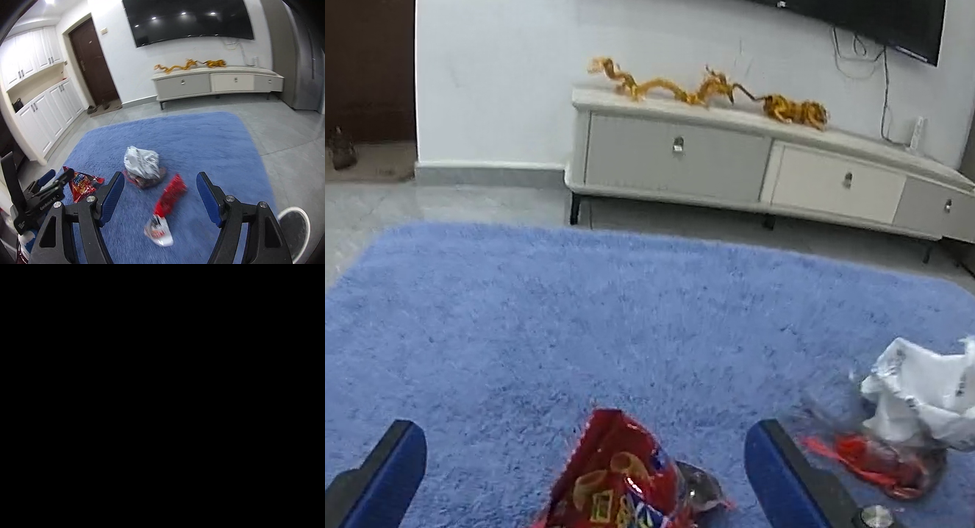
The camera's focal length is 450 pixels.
How far does the camera sit from the point at x=694, y=501? 15 cm
How far does the camera sit from the point at x=851, y=292? 34 cm
How far does the camera sit from the point at x=639, y=276? 31 cm
How far does the camera sit from the point at x=364, y=57? 175 cm
